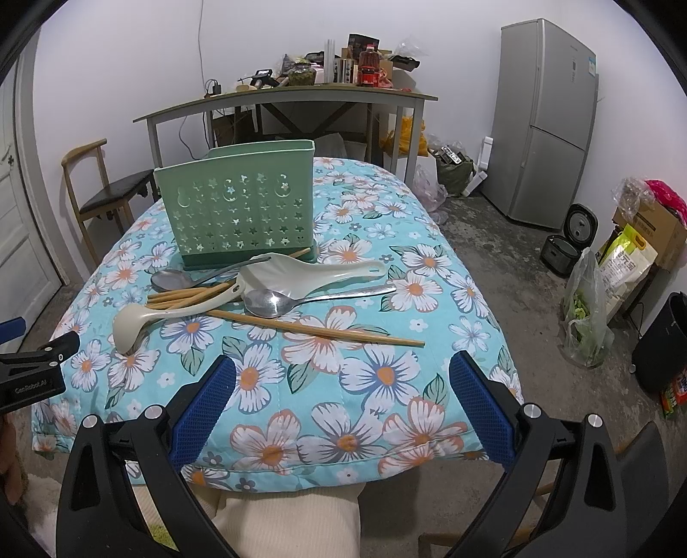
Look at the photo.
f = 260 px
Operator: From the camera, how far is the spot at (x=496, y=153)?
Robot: About 1663 millimetres
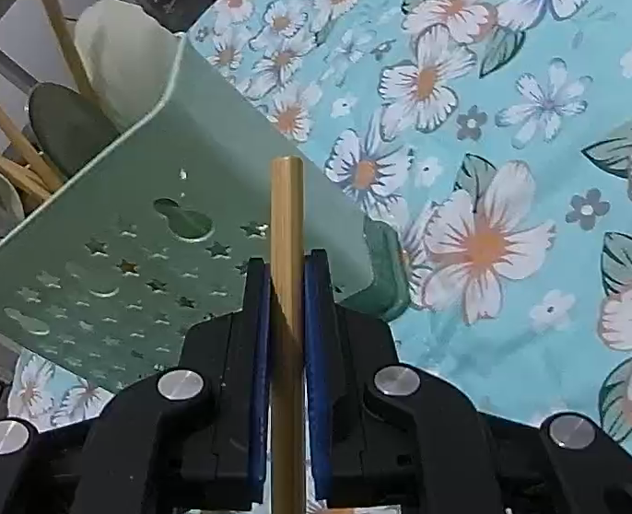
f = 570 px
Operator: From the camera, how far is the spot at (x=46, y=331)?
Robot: About 261 millimetres
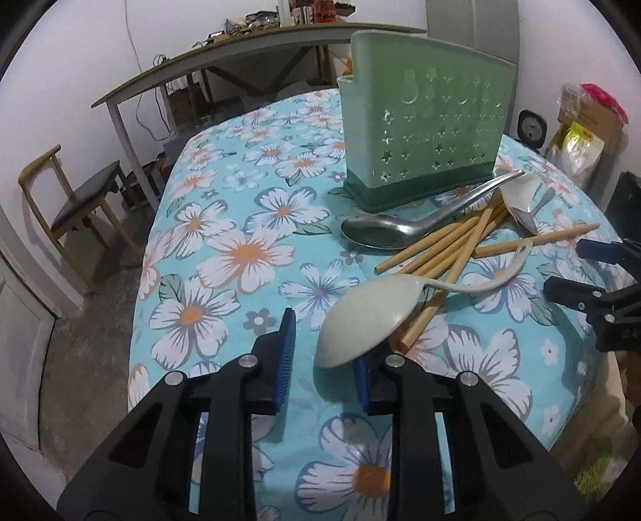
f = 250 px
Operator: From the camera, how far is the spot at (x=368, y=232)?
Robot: About 169 millimetres
